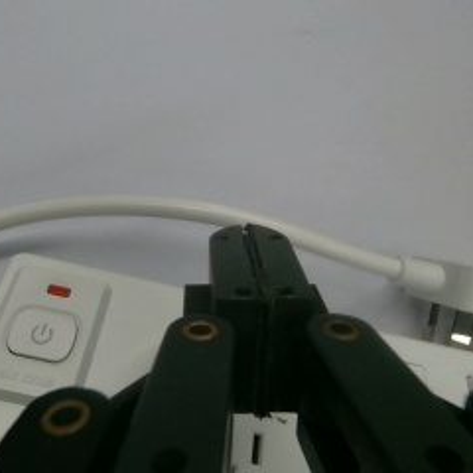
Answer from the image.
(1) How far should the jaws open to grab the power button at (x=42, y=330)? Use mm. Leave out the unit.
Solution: 18
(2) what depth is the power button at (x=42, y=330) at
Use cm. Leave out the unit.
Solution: 12.0
